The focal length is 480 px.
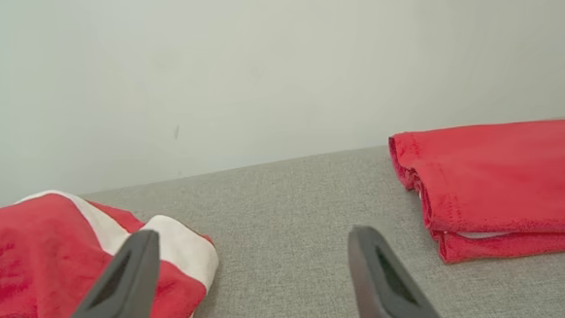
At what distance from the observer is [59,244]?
228 mm

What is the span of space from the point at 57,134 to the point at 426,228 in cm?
51.4

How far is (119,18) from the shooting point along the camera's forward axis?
23.15 inches

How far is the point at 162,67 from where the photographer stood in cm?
60.8

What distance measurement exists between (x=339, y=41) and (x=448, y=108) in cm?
16.5

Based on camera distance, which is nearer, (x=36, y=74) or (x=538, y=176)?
(x=538, y=176)

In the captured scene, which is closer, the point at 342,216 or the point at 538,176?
the point at 538,176

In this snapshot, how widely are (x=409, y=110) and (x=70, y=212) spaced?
0.471m

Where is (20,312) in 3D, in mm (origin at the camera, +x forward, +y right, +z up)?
(201, -118, -68)

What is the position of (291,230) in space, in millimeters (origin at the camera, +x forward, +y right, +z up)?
(344, 6, -52)

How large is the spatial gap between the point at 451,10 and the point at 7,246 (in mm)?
539

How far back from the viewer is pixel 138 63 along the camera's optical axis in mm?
606

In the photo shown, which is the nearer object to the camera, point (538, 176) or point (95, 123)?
point (538, 176)

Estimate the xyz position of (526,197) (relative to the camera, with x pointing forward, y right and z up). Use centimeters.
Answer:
(29.2, 14.9, -2.4)

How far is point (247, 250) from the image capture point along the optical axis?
0.328m

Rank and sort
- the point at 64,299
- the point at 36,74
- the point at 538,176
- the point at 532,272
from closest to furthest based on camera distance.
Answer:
the point at 64,299, the point at 532,272, the point at 538,176, the point at 36,74

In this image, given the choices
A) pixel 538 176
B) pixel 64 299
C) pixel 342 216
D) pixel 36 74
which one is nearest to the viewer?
pixel 64 299

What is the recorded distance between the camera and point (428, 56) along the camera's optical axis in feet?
1.989

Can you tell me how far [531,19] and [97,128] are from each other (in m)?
0.554

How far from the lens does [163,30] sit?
59.3 cm

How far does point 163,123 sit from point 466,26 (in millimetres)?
392

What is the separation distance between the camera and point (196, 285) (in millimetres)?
259

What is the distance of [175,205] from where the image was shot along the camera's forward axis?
0.414 m
